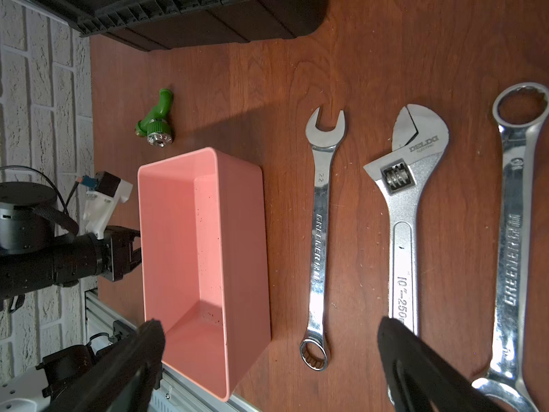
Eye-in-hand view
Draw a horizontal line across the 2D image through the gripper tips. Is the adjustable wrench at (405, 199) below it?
No
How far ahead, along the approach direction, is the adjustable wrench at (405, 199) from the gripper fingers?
Around 11.0 centimeters
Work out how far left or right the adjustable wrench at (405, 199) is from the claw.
Right: 10.6 centimeters
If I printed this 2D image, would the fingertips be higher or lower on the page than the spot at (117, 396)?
Higher
